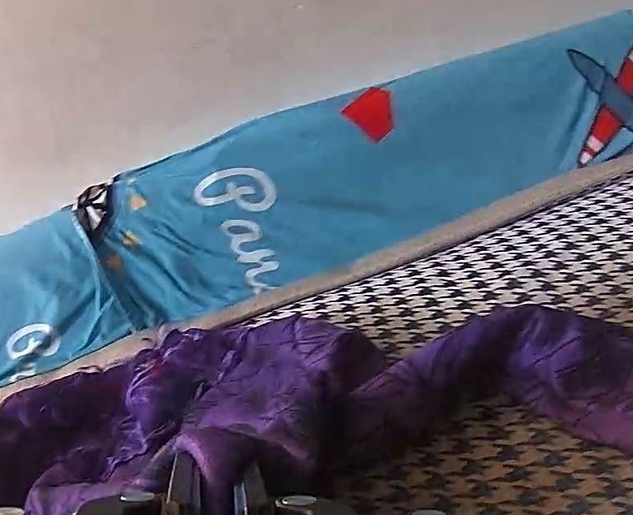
Please report the distance between the lens and point column 520, row 107.
Maybe 25.9 inches.
Okay, how far behind point column 71, row 465 does point column 136, row 235 sit?
7.9 inches behind.
Could you estimate how far point column 410, row 136 is from the camera?
About 25.8 inches from the camera.
Which is further off, point column 114, row 175 or point column 464, row 444?
The more distant is point column 114, row 175.
From this vantage point, how far off is point column 587, row 65?
It's roughly 25.9 inches from the lens.
